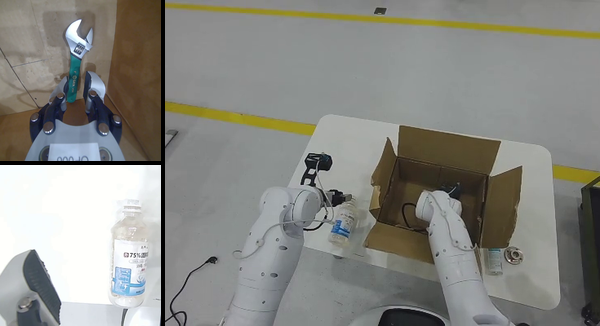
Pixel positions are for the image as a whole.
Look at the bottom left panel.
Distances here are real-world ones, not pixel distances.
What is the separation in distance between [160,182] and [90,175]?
0.12 meters

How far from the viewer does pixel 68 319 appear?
107.2 centimetres

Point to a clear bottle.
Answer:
(128, 254)

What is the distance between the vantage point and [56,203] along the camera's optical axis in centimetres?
31.5

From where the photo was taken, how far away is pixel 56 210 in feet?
1.04

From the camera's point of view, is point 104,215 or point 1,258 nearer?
point 104,215

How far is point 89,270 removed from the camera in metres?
0.33

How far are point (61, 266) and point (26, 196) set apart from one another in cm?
14.4

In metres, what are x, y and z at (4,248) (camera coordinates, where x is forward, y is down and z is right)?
(0.357, 0.006, -0.147)

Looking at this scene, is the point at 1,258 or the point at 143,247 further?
the point at 1,258

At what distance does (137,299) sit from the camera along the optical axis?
25.0 cm

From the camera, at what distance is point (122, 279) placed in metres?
0.25

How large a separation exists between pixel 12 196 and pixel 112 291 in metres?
0.25

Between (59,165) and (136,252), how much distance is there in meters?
0.20

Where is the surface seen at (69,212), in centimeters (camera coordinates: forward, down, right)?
(31.2, -6.1, -1.9)

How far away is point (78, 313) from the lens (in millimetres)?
1051

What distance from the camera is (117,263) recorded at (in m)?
0.25

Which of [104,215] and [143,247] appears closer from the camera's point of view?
[143,247]
